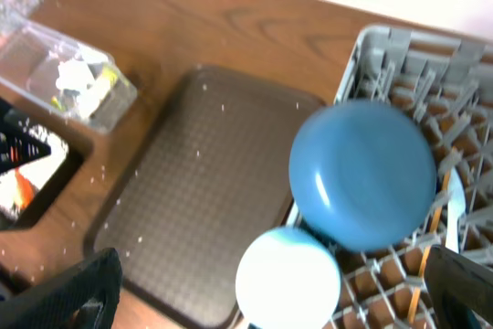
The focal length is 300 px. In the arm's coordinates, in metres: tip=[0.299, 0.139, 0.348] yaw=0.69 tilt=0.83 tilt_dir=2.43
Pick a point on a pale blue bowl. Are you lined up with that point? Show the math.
Pale blue bowl: at (287, 278)
Going straight down, the gripper lands at: (316, 279)
Offset right in the picture: about -0.029 m
Offset up in the picture: about 0.001 m
Picture right, in the arm's axes = (cos(yaw), sin(yaw)) = (cos(0.69), sin(0.69)) = (0.771, 0.637)
Picture up, in the arm's axes = (-sin(yaw), cos(yaw)) = (-0.637, 0.771)
Move = offset right * picture right + offset up * picture up = -0.029 * (0.771, 0.637) + 0.001 * (-0.637, 0.771) = (-0.023, -0.018) m
New position = tip + move = (0.299, 0.139) + (-0.023, -0.018) = (0.276, 0.121) m
Distance to move = sqrt((-0.023)^2 + (-0.018)^2) = 0.029 m
Lined up (within 0.02 m)? 0.029 >= 0.02, so no
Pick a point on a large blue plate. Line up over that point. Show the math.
Large blue plate: at (361, 174)
Going straight down, the gripper lands at: (316, 279)
Offset right in the picture: about 0.058 m
Offset up in the picture: about 0.114 m
Picture right, in the arm's axes = (cos(yaw), sin(yaw)) = (cos(0.69), sin(0.69)) = (0.771, 0.637)
Picture up, in the arm's axes = (-sin(yaw), cos(yaw)) = (-0.637, 0.771)
Move = offset right * picture right + offset up * picture up = 0.058 * (0.771, 0.637) + 0.114 * (-0.637, 0.771) = (-0.028, 0.125) m
New position = tip + move = (0.299, 0.139) + (-0.028, 0.125) = (0.271, 0.264) m
Distance to move = sqrt((-0.028)^2 + 0.125^2) = 0.128 m
Lined up already (within 0.02 m)? 0.128 >= 0.02, so no
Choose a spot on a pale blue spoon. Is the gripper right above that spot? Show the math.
Pale blue spoon: at (453, 206)
Going straight down, the gripper lands at: (316, 279)
Offset right in the picture: about 0.184 m
Offset up in the picture: about 0.093 m
Picture right, in the arm's axes = (cos(yaw), sin(yaw)) = (cos(0.69), sin(0.69)) = (0.771, 0.637)
Picture up, in the arm's axes = (-sin(yaw), cos(yaw)) = (-0.637, 0.771)
Move = offset right * picture right + offset up * picture up = 0.184 * (0.771, 0.637) + 0.093 * (-0.637, 0.771) = (0.083, 0.189) m
New position = tip + move = (0.299, 0.139) + (0.083, 0.189) = (0.382, 0.328) m
Distance to move = sqrt(0.083^2 + 0.189^2) = 0.206 m
Lined up (within 0.02 m)? 0.206 >= 0.02, so no
